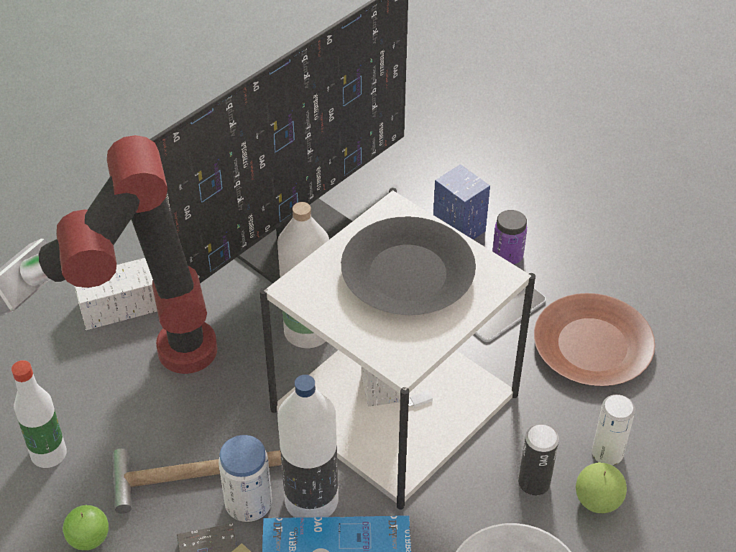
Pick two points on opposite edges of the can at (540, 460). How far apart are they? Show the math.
True size ≈ 5.2 cm
Edges: (522, 456), (554, 463)
Size in pixels = sqrt((554 - 522)^2 + (463 - 456)^2) = 33 px
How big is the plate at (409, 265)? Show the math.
True size ≈ 21.0 cm
Edges: (341, 265), (475, 265)
Size in pixels = 475 - 341 = 134 px
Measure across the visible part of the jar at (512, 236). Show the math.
True size ≈ 6.0 cm
Edges: (493, 234), (525, 238)
Size in pixels = sqrt((525 - 493)^2 + (238 - 234)^2) = 32 px
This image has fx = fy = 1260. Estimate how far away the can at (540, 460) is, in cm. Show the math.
Distance = focal length * true size / size in pixels = 1260 * 5.2 / 33 = 198.5 cm
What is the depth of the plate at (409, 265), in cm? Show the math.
Distance = focal length * true size / size in pixels = 1260 * 21.0 / 134 = 197.5 cm
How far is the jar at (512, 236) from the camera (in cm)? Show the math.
Distance = focal length * true size / size in pixels = 1260 * 6.0 / 32 = 236.2 cm
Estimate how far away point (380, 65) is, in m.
2.355
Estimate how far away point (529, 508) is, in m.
2.063
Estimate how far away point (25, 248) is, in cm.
202.3
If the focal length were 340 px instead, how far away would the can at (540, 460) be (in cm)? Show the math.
Distance = focal length * true size / size in pixels = 340 * 5.2 / 33 = 53.6 cm
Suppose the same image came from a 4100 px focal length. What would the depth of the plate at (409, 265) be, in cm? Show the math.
Distance = focal length * true size / size in pixels = 4100 * 21.0 / 134 = 642.5 cm
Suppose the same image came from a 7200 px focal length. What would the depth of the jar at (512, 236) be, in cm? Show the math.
Distance = focal length * true size / size in pixels = 7200 * 6.0 / 32 = 1350.0 cm
